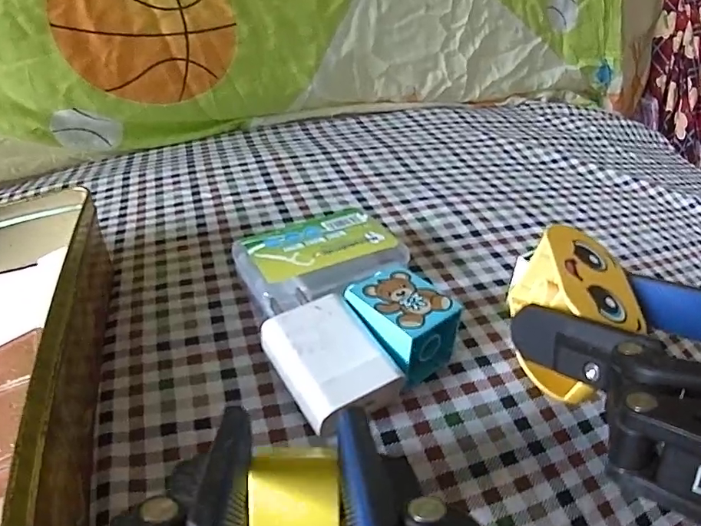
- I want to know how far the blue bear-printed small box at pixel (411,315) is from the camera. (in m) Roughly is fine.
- 0.18 m
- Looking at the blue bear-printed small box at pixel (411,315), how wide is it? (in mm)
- 47 mm
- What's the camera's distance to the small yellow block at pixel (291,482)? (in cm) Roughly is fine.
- 12 cm
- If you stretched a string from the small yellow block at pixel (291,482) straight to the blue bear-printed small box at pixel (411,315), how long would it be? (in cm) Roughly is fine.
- 8 cm
